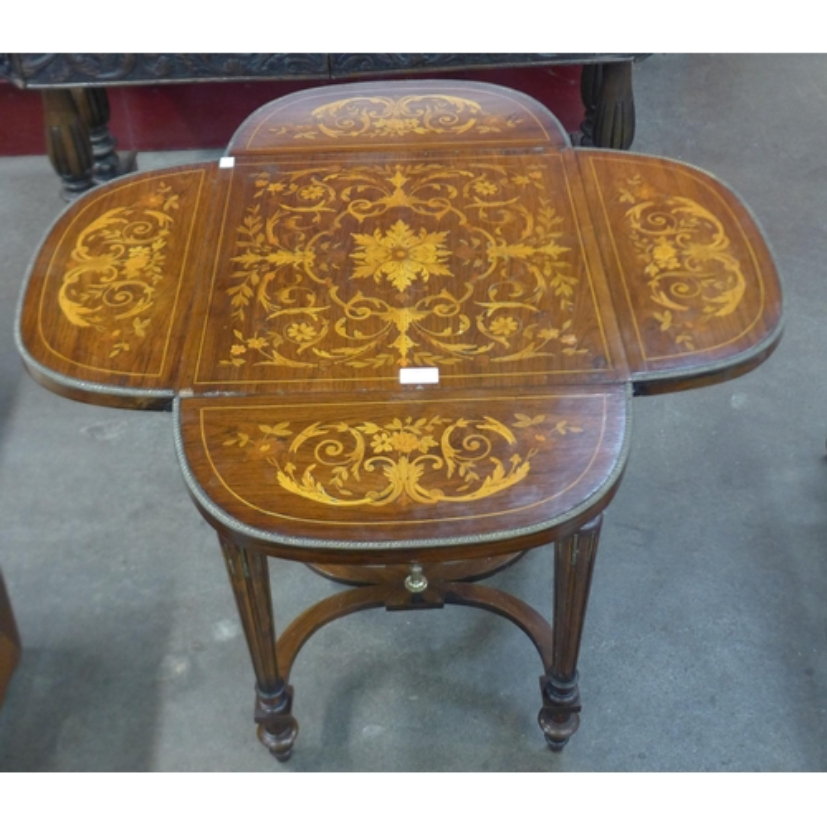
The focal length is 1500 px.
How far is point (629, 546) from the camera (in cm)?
229.5
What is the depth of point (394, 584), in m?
2.077
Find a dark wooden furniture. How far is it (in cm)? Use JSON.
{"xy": [402, 346], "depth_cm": 175.9}
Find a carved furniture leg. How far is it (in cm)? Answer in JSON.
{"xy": [568, 632], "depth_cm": 185.4}
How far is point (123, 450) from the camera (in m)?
2.475
